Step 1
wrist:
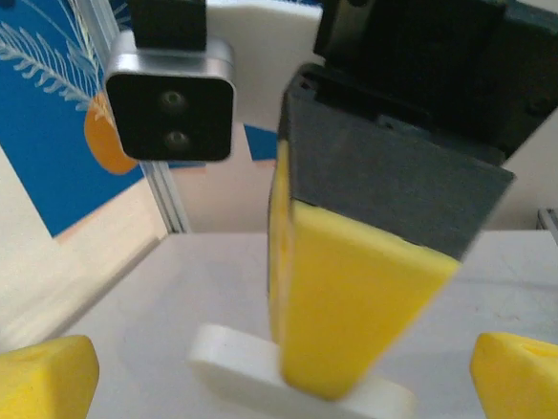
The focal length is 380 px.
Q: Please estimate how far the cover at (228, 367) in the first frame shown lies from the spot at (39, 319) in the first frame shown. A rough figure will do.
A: Roughly 64 cm in a straight line.
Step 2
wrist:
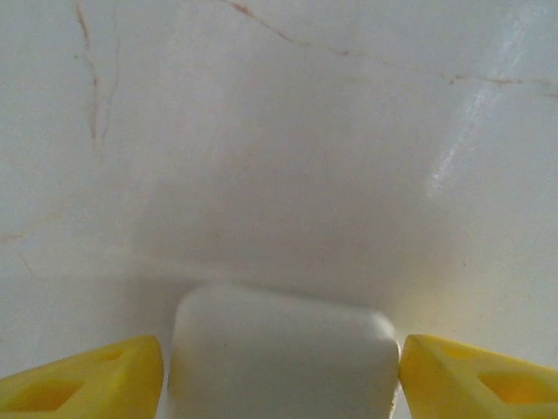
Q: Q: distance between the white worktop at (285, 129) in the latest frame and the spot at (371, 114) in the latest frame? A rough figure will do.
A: That's roughly 2 cm.
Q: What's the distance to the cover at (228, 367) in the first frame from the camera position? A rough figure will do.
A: 8 cm from the camera.
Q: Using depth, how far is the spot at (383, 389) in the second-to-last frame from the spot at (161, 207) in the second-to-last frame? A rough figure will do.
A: Looks like 83 cm.
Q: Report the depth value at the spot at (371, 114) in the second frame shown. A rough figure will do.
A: Roughly 8 cm.
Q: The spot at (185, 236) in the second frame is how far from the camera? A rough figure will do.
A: Approximately 9 cm.
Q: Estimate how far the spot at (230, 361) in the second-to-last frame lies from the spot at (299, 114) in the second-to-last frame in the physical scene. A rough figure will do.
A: They're about 6 cm apart.
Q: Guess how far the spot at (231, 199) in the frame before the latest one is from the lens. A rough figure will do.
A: Maybe 82 cm.
